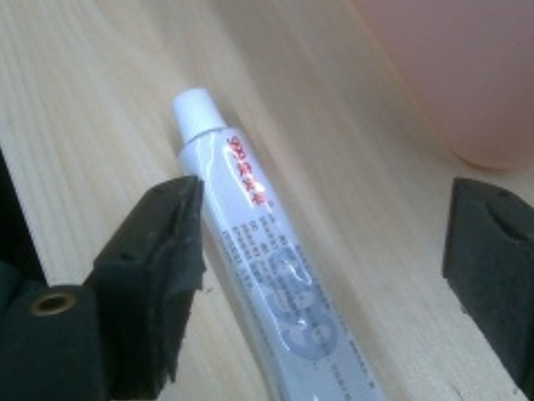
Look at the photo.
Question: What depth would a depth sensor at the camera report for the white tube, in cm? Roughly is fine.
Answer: 12 centimeters or so.

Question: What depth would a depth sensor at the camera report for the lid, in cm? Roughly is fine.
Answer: 14 centimeters or so.

